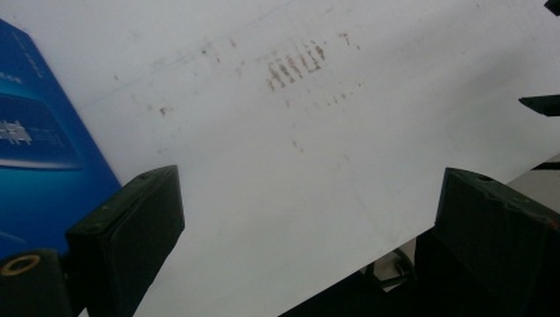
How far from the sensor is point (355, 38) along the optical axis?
1.046ft

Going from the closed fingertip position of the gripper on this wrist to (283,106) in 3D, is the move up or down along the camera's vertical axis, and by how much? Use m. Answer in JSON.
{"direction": "up", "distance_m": 0.065}

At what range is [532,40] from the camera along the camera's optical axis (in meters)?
0.34

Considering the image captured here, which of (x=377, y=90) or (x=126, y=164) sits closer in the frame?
(x=126, y=164)

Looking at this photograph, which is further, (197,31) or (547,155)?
(547,155)

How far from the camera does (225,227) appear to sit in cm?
31.2

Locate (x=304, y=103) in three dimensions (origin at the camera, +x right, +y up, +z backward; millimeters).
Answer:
(27, 61, -316)

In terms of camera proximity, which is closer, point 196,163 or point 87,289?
point 87,289

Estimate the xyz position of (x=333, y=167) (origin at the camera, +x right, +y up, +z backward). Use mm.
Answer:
(60, -9, -322)

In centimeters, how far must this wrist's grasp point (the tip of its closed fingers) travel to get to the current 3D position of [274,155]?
20.2

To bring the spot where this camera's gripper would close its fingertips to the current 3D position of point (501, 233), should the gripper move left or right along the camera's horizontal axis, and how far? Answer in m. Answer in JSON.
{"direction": "right", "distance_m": 0.044}

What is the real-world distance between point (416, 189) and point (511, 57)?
19.4 centimetres

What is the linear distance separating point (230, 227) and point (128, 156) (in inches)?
5.15

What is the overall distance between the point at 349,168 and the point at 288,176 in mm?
70

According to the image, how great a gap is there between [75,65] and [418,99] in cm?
37.1

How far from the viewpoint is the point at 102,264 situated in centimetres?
6.0

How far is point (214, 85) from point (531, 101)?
29.4 cm

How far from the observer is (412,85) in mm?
328

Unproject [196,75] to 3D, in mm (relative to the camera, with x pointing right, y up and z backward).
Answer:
(-89, 88, -303)

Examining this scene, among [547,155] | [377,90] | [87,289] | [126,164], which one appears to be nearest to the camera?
[87,289]

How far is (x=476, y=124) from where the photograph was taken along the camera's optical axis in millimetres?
338

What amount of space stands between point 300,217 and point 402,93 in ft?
0.60

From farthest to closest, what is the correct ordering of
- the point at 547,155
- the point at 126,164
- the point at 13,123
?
1. the point at 547,155
2. the point at 126,164
3. the point at 13,123

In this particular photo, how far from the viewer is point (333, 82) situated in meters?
0.32

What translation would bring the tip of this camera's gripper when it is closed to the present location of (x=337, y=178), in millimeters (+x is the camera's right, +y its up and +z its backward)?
(55, -15, -209)

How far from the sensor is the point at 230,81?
1.006ft

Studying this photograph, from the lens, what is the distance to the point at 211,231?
31.1 cm
